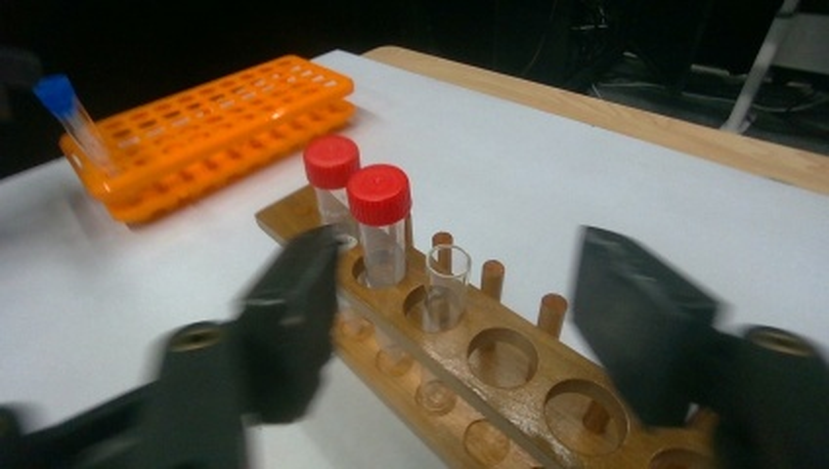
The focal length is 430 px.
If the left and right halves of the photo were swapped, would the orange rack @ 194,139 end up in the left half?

No

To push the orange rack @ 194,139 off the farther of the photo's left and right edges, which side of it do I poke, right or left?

Left

